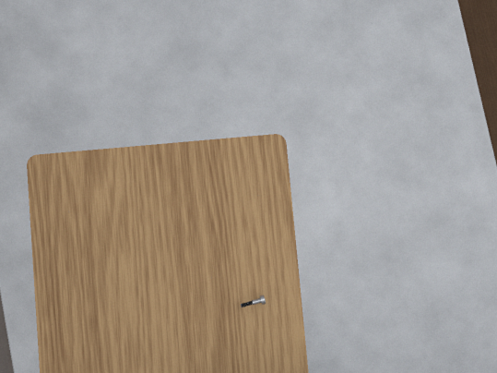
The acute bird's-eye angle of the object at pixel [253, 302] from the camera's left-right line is 15 degrees.
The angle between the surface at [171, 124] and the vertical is 90 degrees.
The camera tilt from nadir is 6 degrees.
